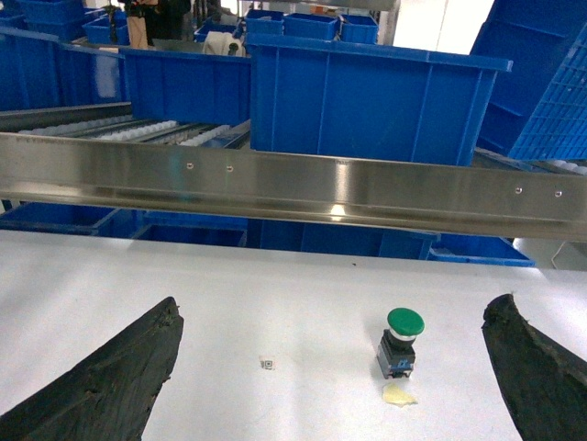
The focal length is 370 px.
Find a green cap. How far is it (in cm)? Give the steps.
Position in the image: (404, 321)
Edge pixels: (388, 322), (423, 322)
Span in the image = 423 − 388 = 35 px
Real span ≈ 3.6 cm
Distance from the camera = focal length × real span ÷ span in the image = 370 × 3.6 ÷ 35 = 38.1 cm
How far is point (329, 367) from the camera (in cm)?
41.3
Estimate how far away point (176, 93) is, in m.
0.945
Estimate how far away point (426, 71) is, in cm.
47.1
